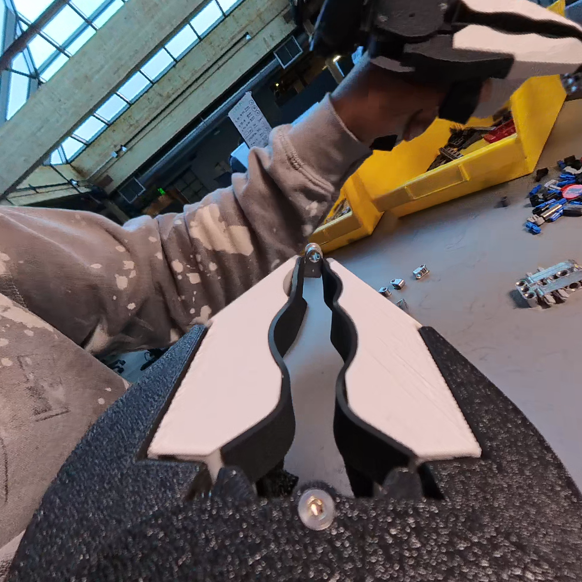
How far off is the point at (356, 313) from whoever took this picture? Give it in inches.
The point at (356, 313) has a depth from the camera of 4.0 inches.
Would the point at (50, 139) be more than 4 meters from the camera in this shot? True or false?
true
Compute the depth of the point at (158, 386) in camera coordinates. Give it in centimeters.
The distance between the lens and the point at (158, 386) is 8.0 centimeters.
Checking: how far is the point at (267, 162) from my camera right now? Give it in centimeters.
From the lens, the point at (267, 162) is about 31.7 centimeters away.
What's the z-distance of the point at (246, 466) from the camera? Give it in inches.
Relative to the camera, the point at (246, 466) sits at a depth of 2.7 inches.
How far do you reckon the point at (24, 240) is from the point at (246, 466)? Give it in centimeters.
The distance of the point at (24, 240) from the point at (246, 466) is about 35.0 centimeters.
